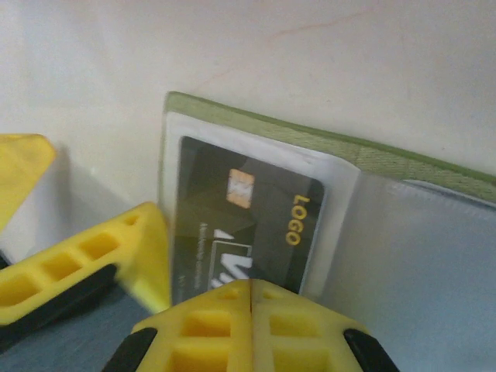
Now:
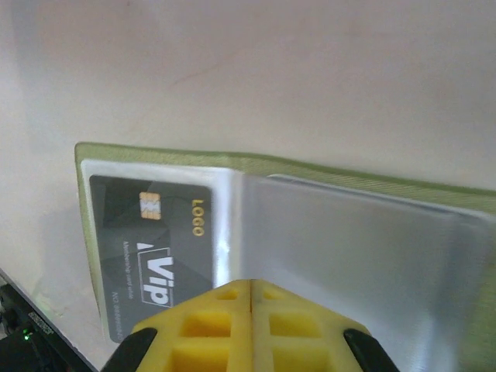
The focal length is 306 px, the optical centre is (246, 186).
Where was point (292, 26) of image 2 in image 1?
out of view
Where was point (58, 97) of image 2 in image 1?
[85, 38]
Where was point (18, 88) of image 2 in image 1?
[28, 21]
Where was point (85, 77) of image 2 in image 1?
[130, 14]
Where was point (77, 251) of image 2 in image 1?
hidden
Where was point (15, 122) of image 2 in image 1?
[21, 65]
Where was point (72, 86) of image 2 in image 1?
[108, 25]
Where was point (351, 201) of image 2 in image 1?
out of view
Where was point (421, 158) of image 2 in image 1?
out of view
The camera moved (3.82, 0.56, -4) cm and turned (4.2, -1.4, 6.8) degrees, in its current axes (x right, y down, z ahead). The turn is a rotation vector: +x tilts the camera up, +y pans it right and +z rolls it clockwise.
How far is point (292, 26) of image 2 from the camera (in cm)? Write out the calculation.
Match in image 1: out of view, so can't triangulate
Depth ≈ 9.7 cm
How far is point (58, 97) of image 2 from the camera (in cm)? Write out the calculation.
Match in image 1: (85, 38)
Lens distortion: small
With the camera's turn undone = (85, 38) rotated by (-4.2, 1.4, -6.8) degrees = (85, 85)
Parallax in x = 85 - 58 = 27 px
Pixels from centre = 85 - 246 = -161 px
Depth = (focal length * move right - pixels from centre * move ahead) / parallax = (306 * 3.82 - (-161) * (-4)) / 27 = (1168.92 - 644) / 27 = 524.92 / 27 = 19.4 cm
